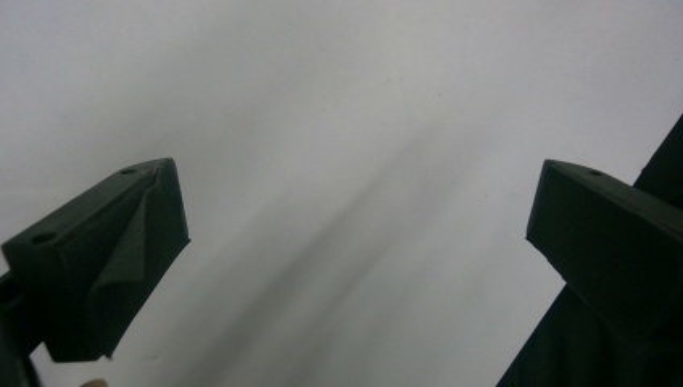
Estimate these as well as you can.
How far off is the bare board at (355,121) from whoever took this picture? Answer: 14.4 centimeters
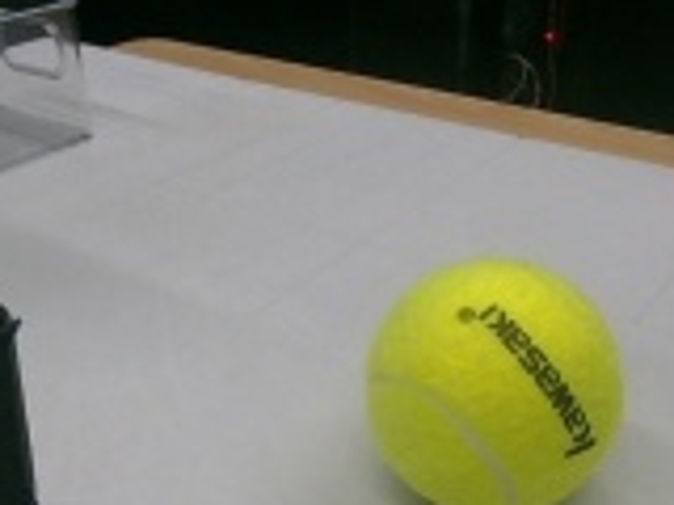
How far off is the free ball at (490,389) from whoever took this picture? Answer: 20.4 centimeters
